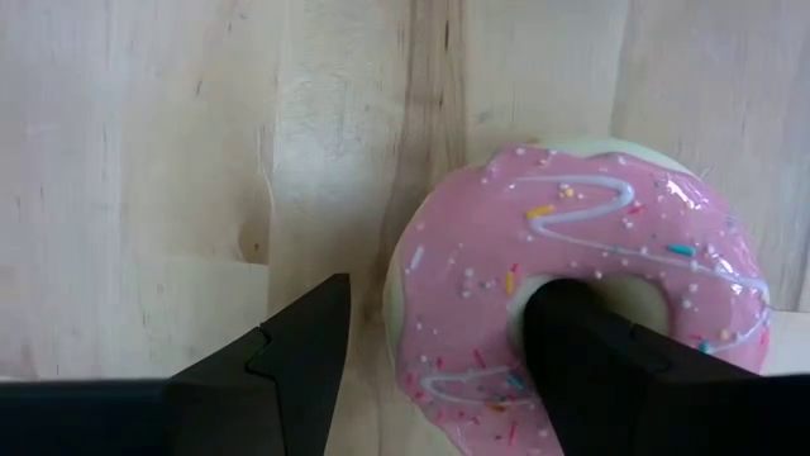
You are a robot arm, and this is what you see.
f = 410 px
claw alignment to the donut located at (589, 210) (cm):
right by 2.7, up by 2.9
